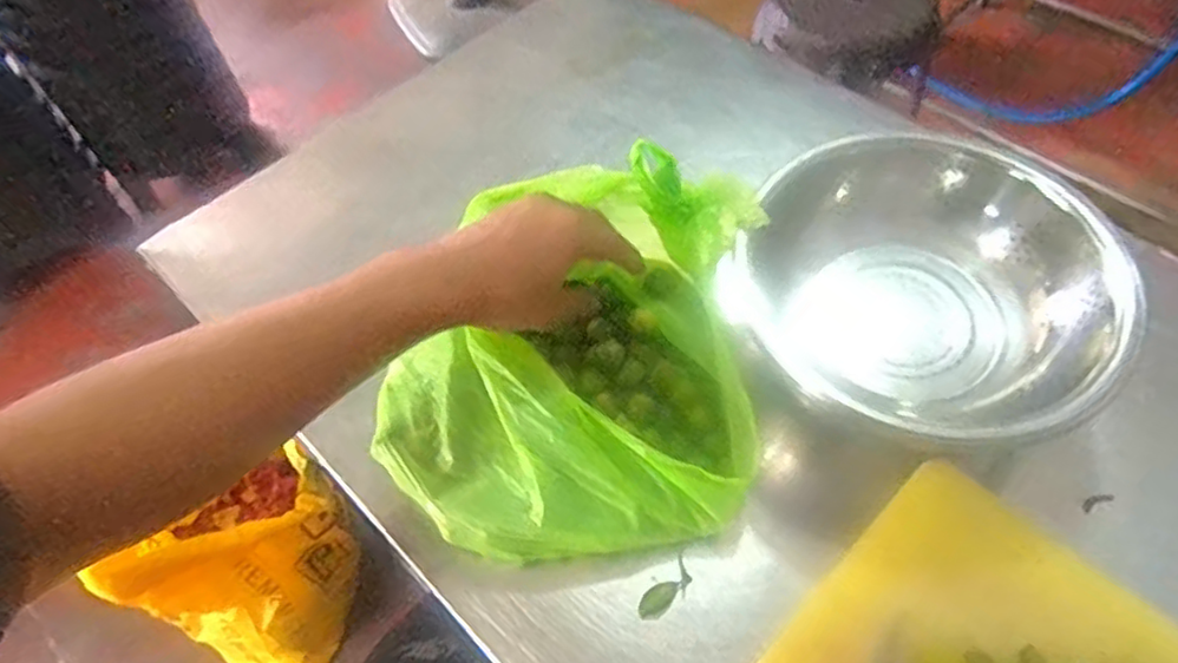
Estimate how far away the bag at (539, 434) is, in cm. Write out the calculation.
Edge pixels: (637, 139), (637, 549)
Physical span: about 28.3 cm
Span in the image = 549 - 139 = 410 px
Focal length: about 750 px
Depth = focal length * physical span / span in the image = 750 * 28.3 / 410 = 51.8 cm
